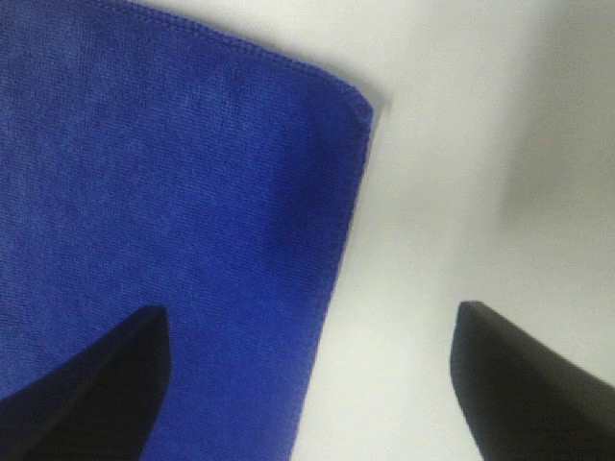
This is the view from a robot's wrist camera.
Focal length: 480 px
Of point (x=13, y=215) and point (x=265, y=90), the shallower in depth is point (x=265, y=90).
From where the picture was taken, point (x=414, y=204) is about 16.6 cm away.
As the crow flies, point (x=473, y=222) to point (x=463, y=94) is 4.3 cm.
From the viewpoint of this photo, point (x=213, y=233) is 17.8 cm away.
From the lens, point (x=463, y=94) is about 15.6 cm away.
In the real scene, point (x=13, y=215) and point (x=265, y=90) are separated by 11.1 cm, point to point.
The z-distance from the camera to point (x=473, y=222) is 16.4 cm.
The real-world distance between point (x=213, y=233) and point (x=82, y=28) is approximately 8.3 cm.
